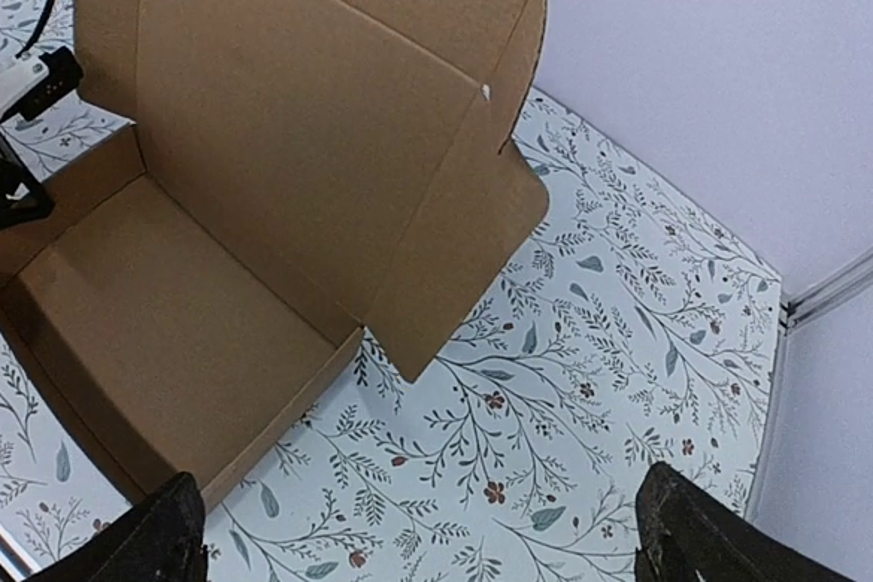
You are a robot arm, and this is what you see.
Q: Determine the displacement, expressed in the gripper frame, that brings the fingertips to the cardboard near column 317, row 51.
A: left 1.9 inches / up 2.9 inches / forward 7.4 inches
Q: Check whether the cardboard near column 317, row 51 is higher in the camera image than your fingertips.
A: yes
